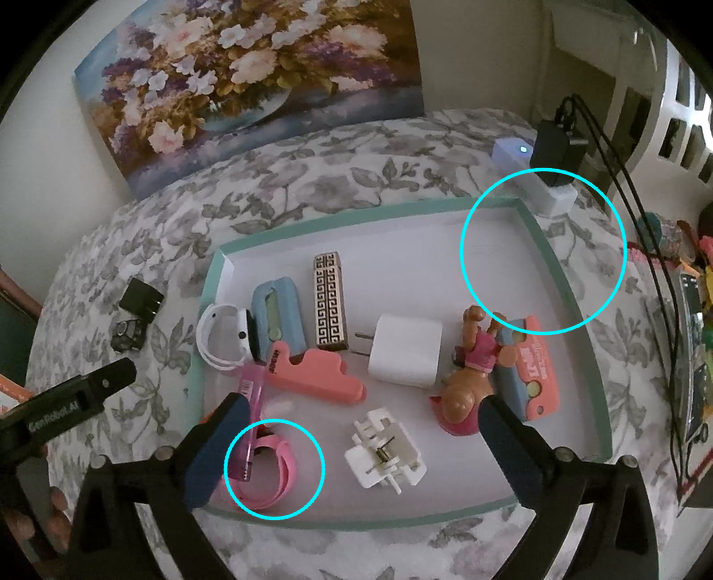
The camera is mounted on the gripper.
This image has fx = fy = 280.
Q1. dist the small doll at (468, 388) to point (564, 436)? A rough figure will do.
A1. 98 millimetres.

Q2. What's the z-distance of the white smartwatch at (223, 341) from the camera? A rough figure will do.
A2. 216 millimetres.

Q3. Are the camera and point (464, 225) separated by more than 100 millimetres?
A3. Yes.

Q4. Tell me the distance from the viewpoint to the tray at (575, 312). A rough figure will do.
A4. 157 millimetres.

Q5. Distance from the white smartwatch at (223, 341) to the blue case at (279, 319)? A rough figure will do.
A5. 65 millimetres.

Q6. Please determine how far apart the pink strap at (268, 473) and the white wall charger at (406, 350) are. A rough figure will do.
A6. 131 millimetres.

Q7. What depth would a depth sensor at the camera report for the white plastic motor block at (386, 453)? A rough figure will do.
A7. 126 millimetres.

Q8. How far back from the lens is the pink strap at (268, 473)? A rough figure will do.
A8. 164 millimetres.

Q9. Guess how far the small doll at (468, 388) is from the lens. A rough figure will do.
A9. 137 millimetres.

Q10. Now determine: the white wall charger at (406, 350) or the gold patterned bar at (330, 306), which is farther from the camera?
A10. The gold patterned bar.

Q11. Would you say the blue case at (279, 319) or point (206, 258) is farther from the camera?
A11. Point (206, 258).

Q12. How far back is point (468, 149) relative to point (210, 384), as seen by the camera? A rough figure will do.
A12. 94 millimetres.

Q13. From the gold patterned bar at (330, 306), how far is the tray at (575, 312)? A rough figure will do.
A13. 184 millimetres.

